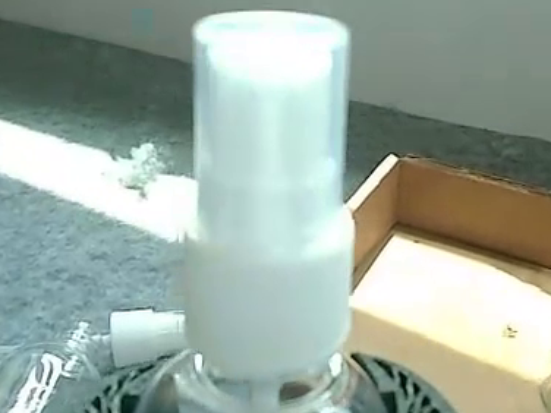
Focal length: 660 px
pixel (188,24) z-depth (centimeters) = 54
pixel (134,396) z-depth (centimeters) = 11
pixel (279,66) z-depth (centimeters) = 8
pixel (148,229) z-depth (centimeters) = 36
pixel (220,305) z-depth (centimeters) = 9
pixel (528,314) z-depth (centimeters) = 30
